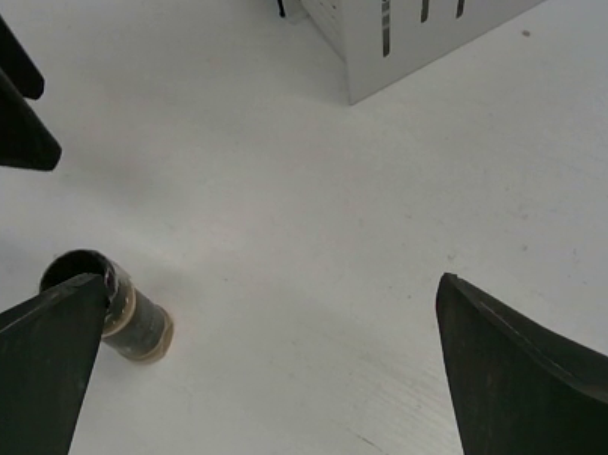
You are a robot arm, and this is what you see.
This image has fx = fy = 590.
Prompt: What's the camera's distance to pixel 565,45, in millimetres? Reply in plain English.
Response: Maybe 448 millimeters.

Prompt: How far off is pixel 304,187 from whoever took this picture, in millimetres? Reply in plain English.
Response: It's about 428 millimeters away.

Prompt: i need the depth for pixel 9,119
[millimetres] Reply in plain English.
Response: Pixel 9,119 sits about 240 millimeters away.

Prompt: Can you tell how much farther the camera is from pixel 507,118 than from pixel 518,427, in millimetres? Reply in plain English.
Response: by 330 millimeters

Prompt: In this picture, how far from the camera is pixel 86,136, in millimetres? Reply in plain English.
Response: Maybe 475 millimeters.

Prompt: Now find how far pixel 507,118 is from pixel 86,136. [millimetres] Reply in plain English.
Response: My estimate is 327 millimeters.

